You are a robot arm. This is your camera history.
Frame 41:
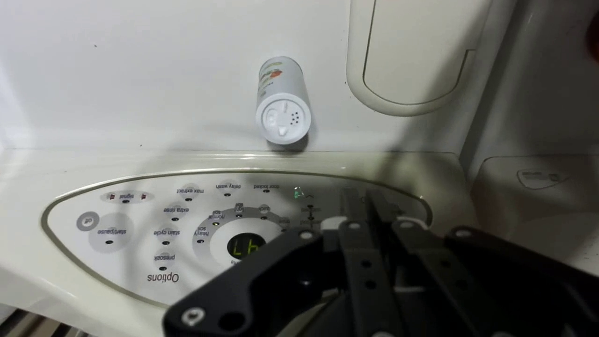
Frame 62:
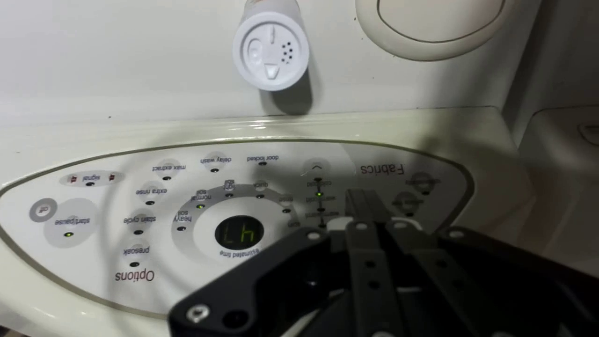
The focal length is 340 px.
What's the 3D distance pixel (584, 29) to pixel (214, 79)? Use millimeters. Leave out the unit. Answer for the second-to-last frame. 335
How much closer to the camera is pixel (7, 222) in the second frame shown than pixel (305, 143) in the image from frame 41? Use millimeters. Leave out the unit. 119
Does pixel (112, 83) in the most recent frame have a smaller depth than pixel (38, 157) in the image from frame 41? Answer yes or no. yes
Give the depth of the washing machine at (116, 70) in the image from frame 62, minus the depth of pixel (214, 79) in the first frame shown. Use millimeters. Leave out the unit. -50
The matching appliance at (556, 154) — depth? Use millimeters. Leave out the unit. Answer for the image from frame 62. 296
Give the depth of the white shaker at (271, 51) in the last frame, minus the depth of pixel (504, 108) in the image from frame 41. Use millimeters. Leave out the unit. -169
